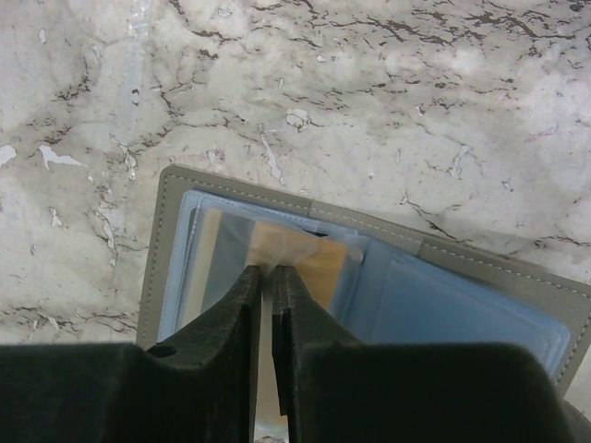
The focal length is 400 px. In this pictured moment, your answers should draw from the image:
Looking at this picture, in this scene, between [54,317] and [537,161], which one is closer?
[537,161]

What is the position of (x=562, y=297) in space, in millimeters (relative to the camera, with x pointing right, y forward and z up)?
(99, 149, -28)

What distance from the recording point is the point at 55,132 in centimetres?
15.5

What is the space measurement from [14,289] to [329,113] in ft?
0.523

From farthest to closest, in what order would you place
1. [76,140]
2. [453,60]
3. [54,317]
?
1. [54,317]
2. [76,140]
3. [453,60]

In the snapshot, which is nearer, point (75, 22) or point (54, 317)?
point (75, 22)

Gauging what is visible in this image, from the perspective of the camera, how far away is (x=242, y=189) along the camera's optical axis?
152mm

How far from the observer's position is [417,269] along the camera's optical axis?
0.487 feet

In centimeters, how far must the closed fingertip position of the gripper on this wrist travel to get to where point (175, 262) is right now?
4.2

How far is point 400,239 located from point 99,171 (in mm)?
120

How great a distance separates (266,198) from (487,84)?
8.5 cm

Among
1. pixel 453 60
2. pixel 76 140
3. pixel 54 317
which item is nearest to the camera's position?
pixel 453 60

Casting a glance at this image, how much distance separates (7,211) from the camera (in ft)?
0.548

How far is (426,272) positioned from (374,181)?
39 millimetres

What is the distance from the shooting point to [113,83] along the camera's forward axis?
14.7 cm

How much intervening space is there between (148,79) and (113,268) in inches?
3.11

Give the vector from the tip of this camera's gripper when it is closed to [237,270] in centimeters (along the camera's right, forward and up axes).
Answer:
(-1.3, 0.8, 0.0)

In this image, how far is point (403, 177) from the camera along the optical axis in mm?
145

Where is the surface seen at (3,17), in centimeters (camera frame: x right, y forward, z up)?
(-10.8, 14.5, 7.6)

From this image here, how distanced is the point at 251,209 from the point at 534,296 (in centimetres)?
11.0

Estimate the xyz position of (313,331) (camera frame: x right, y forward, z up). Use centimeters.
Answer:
(0.4, 8.6, -2.4)

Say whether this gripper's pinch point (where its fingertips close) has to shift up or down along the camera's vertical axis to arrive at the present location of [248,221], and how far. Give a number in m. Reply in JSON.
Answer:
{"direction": "up", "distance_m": 0.020}

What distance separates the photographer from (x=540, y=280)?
0.486 feet

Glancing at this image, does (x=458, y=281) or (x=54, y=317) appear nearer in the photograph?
(x=458, y=281)

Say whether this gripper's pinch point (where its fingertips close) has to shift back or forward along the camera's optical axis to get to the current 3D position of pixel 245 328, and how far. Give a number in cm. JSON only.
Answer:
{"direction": "back", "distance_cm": 5.7}

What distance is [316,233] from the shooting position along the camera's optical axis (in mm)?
150

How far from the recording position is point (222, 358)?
67 mm
